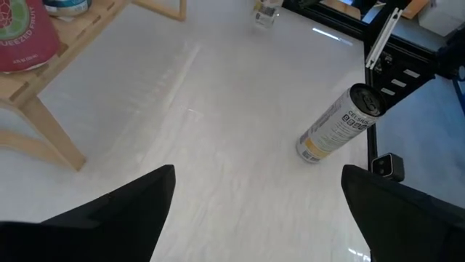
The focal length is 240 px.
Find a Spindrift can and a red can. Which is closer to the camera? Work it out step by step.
Spindrift can: at (357, 108), depth ≈ 30.0 cm
Red can: at (30, 42), depth ≈ 17.6 cm
Depths: 17.6 < 30.0
Closer: red can
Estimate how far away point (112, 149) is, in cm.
35.2
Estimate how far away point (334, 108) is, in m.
0.34
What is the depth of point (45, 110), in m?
0.23
